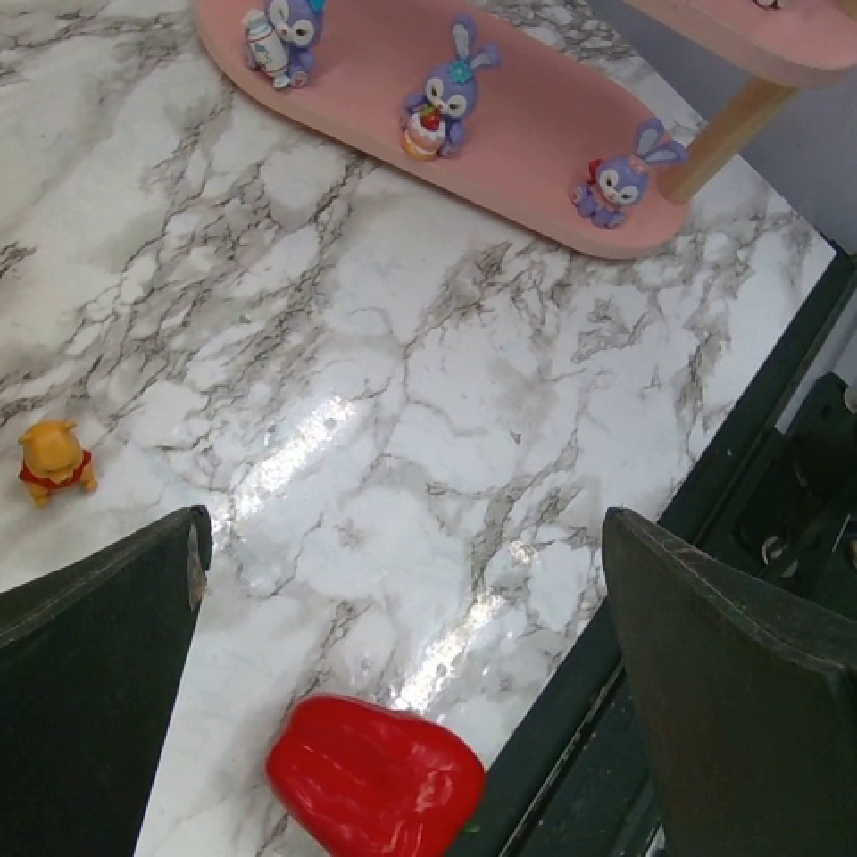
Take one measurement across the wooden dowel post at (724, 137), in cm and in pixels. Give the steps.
Actual span ≈ 3.1 cm
Edges: (708, 121), (739, 151)
Span in the image = √((739 − 708)² + (151 − 121)²) = 43 px
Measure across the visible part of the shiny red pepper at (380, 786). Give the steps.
Actual span ≈ 9.1 cm
Edges: (269, 758), (473, 811)
Span in the image = √((473 − 269)² + (811 − 758)²) = 211 px
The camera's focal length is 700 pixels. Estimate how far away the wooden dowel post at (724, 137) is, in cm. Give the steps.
Distance = focal length × actual span ÷ span in the image = 700 × 3.1 ÷ 43 = 50.5 cm
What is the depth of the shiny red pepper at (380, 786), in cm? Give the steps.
Distance = focal length × actual span ÷ span in the image = 700 × 9.1 ÷ 211 = 30.2 cm
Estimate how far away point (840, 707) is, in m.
0.063
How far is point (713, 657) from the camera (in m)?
0.091
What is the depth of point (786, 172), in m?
0.704
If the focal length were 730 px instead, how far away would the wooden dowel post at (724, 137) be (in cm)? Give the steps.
Distance = focal length × actual span ÷ span in the image = 730 × 3.1 ÷ 43 = 52.6 cm
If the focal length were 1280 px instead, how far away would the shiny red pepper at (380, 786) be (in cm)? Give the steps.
Distance = focal length × actual span ÷ span in the image = 1280 × 9.1 ÷ 211 = 55.2 cm
